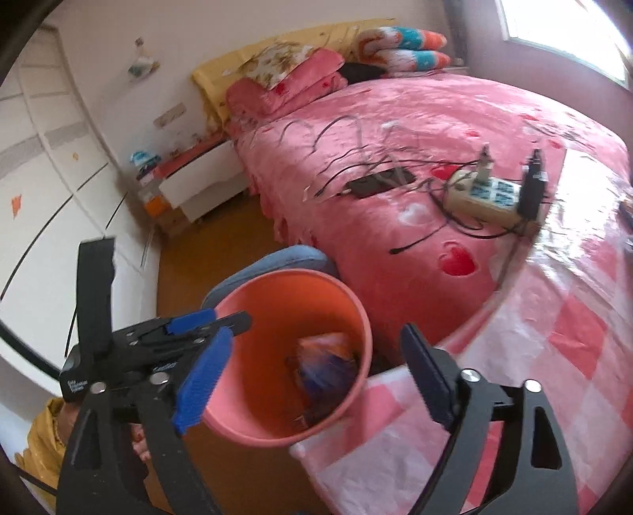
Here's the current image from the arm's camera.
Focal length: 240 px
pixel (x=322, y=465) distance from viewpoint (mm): 116
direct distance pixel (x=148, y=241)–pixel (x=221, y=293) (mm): 1487
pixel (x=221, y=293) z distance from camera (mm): 367
